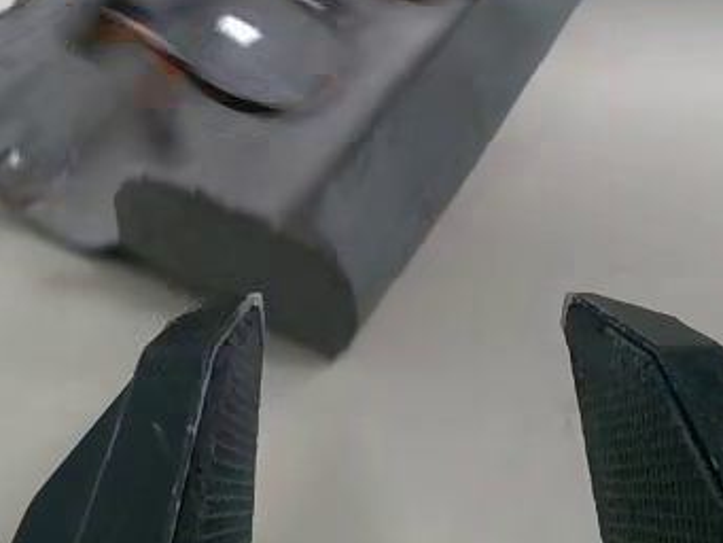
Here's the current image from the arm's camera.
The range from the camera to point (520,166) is 21.2 cm.
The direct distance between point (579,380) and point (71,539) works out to 6.5 cm.
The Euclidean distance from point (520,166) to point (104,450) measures 16.1 cm.
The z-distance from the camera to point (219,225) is 16.1 cm.
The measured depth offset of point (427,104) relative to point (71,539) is 11.8 cm.
